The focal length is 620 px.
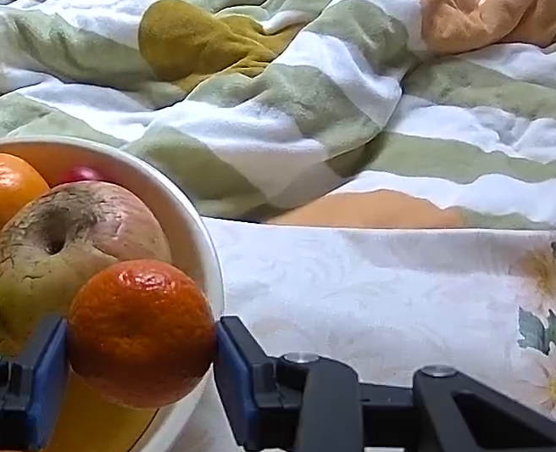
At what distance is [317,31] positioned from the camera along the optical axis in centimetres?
61.6

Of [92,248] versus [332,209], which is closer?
[92,248]

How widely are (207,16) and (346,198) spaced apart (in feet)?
0.897

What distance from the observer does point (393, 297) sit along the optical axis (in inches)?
10.79

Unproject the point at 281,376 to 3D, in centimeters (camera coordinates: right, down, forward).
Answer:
(0.1, 2.5, 10.5)

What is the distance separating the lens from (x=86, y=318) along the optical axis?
123 mm

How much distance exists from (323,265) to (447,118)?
39.7 centimetres

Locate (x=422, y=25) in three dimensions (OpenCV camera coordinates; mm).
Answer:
(166, -214, 664)

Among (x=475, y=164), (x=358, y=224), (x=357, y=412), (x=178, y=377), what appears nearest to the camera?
(x=357, y=412)

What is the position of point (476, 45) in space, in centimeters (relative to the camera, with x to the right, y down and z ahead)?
(23.8, -20.1, 69.1)

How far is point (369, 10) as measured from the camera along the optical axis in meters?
0.638

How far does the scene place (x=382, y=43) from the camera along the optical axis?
63.0cm

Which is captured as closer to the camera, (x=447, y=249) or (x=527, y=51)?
(x=447, y=249)

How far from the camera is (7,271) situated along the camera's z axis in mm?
204

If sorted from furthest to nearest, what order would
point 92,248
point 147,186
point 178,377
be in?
point 147,186 > point 92,248 > point 178,377

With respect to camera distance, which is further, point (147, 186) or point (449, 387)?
point (147, 186)

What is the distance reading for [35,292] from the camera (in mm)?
197

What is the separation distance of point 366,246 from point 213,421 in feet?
0.380

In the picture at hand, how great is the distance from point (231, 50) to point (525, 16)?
37.1 cm

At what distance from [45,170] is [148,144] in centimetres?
22.4

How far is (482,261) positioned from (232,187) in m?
0.257

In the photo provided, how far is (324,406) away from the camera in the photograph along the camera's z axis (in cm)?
8.7

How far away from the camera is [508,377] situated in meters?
0.243
